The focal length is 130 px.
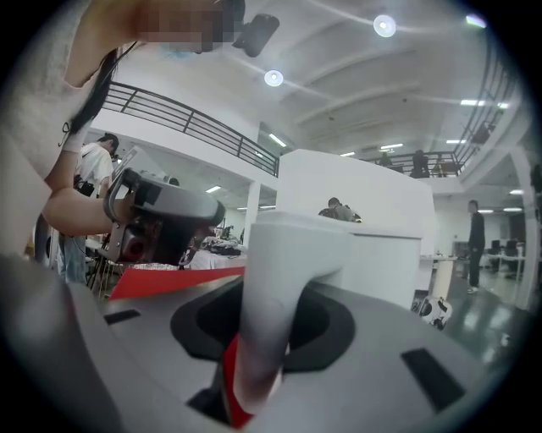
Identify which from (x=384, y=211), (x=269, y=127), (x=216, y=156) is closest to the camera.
(x=384, y=211)

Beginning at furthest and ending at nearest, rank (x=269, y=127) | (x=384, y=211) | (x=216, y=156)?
(x=269, y=127)
(x=216, y=156)
(x=384, y=211)

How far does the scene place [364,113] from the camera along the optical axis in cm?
314.6

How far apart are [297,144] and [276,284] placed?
5505mm

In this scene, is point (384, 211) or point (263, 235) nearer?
point (263, 235)

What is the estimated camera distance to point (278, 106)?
363.3 centimetres

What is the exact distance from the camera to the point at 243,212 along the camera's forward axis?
20.597 ft

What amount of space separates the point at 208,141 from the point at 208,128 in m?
0.36

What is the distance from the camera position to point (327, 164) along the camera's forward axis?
8.845ft

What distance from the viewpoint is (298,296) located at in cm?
7.3

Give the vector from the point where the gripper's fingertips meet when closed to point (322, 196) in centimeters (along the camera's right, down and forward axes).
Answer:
(118.5, -47.7, 260.3)

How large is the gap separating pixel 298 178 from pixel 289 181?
0.28m

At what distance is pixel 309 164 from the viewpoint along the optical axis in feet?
9.86

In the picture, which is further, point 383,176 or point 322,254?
point 383,176

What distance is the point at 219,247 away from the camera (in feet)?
3.97

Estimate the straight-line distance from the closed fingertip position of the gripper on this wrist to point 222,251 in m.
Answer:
1.22

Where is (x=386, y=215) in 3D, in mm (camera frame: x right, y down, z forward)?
(2124, -8, 1843)

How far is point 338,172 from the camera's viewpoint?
2.51m

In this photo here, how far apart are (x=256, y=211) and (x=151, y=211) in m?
3.45

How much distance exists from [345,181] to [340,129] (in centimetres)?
333.5

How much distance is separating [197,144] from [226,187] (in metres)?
1.87

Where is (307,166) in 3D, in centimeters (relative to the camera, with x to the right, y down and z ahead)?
(96.9, -124.5, 302.5)

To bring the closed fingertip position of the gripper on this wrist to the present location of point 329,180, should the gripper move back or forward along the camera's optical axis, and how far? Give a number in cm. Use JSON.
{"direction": "forward", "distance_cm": 252.0}

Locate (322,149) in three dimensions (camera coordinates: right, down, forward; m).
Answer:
(2.324, -2.918, 5.018)

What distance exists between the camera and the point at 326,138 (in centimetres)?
462.8

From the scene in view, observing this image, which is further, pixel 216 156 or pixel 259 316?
pixel 216 156

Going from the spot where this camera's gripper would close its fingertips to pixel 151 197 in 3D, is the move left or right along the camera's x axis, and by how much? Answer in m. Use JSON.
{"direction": "left", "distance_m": 0.097}
